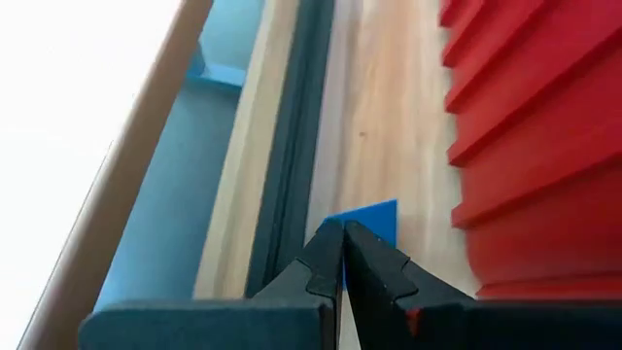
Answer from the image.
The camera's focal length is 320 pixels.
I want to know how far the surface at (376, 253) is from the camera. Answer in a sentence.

The distance between the camera and the surface at (376, 253) comes out to 0.078 meters.

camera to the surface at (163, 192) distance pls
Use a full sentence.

In this image, the depth of the surface at (163, 192) is roughly 0.145 meters.

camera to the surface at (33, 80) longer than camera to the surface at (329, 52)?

No

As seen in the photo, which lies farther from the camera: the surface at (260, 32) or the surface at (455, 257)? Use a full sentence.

In terms of distance to the camera, between the surface at (260, 32) and the surface at (455, 257) the larger belongs to the surface at (260, 32).

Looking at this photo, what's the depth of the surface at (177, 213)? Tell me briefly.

The surface at (177, 213) sits 0.142 meters from the camera.

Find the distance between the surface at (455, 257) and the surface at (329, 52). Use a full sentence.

The 3D distance between the surface at (455, 257) and the surface at (329, 52) comes to 0.133 meters.

